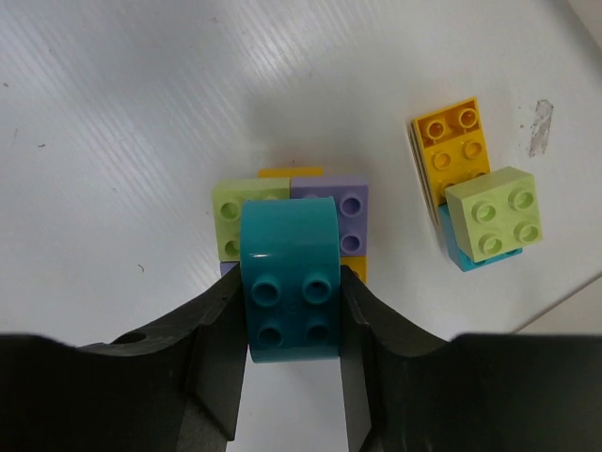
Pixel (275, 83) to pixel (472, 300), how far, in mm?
179 mm
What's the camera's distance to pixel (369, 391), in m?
0.06 m
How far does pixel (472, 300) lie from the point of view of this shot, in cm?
24 cm
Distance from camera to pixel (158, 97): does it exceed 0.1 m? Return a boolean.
true
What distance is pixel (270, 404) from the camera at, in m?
0.26 m
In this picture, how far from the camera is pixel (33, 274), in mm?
217 mm
